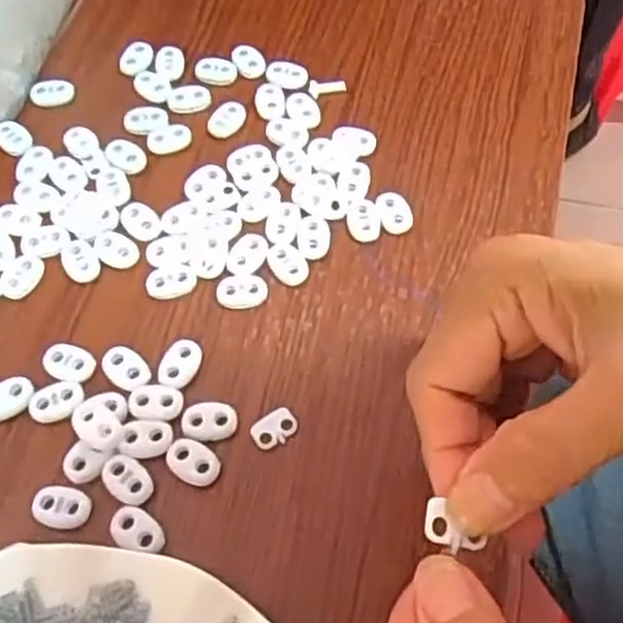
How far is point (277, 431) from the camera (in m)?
0.312
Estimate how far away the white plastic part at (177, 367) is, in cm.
32.9
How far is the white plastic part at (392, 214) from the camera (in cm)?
36.6
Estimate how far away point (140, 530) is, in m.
0.290
